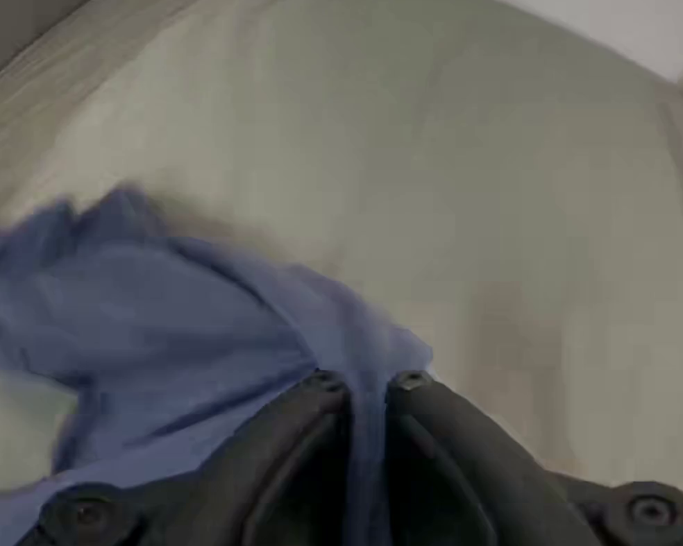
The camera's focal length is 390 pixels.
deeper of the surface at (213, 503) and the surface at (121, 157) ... The surface at (121, 157)
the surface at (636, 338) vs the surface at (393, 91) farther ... The surface at (393, 91)
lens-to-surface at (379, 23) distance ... 55.3cm
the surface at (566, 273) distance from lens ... 37.8cm
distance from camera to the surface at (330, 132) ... 41.4cm
